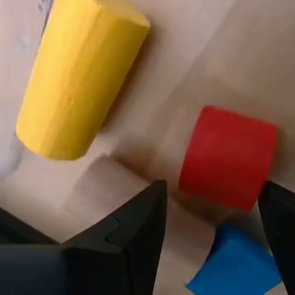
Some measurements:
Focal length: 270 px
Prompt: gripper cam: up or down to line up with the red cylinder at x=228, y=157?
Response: up

